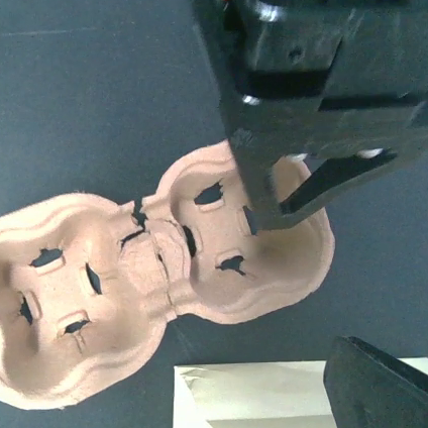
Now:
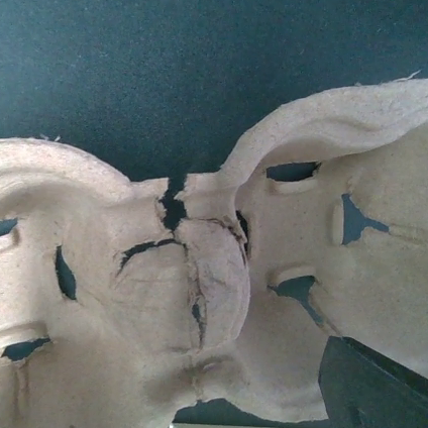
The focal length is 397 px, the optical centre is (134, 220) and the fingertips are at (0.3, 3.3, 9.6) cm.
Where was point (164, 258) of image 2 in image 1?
[140, 239]
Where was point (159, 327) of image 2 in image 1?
[145, 270]
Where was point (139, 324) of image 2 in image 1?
[135, 272]
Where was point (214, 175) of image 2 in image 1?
[154, 196]
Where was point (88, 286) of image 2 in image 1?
[106, 272]
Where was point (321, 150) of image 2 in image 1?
[206, 178]
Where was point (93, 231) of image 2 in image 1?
[104, 239]
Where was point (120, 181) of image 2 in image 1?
[113, 204]
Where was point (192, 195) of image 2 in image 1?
[146, 207]
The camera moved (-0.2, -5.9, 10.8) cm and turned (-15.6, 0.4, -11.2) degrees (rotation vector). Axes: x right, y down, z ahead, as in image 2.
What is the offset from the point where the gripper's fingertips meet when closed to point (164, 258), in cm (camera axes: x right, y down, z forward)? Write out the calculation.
In image 1: (140, 239)
Lens distortion: small
With the camera's turn undone = (140, 239) rotated by (15.6, -0.4, 11.2) degrees = (144, 131)
Parallax in y = 131 - 258 = -127 px
Pixels from centre = 131 - 220 = -89 px
Depth = (focal length · move down - pixels from centre · move ahead) / parallax = (397 · (-5.9) - (-89) · 10.8) / (-127) = (-2342.3 - (-961.2)) / (-127) = -1381.1 / (-127) = 10.9 cm
Right of the camera = (x - centre x) · depth / focal length = (164 - 134) · 10.9 / 397 = 0.8 cm
Down from the camera = (y - centre y) · depth / focal length = (258 - 220) · 10.9 / 397 = 1.0 cm
Offset = (right, down, depth) - fingertips = (0.8, 1.0, 10.9) - (0.3, 3.3, 9.6) = (0.5, -2.3, 1.3) cm
If I closed now, would that point be between the fingertips? no
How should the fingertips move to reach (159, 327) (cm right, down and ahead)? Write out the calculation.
In image 1: (145, 270)
Lens distortion: small
With the camera's turn undone = (145, 270) rotated by (15.6, -0.4, 11.2) degrees = (143, 163)
Parallax in y = 163 - 327 = -164 px
Pixels from centre = 163 - 220 = -57 px
Depth = (focal length · move down - pixels from centre · move ahead) / parallax = (397 · (-5.9) - (-57) · 10.8) / (-164) = (-2342.3 - (-615.6)) / (-164) = -1726.7 / (-164) = 10.5 cm
Right of the camera = (x - centre x) · depth / focal length = (159 - 134) · 10.5 / 397 = 0.7 cm
Down from the camera = (y - centre y) · depth / focal length = (327 - 220) · 10.5 / 397 = 2.8 cm
Offset = (right, down, depth) - fingertips = (0.7, 2.8, 10.5) - (0.3, 3.3, 9.6) = (0.4, -0.5, 0.9) cm
If I closed now, would that point be between the fingertips? maybe
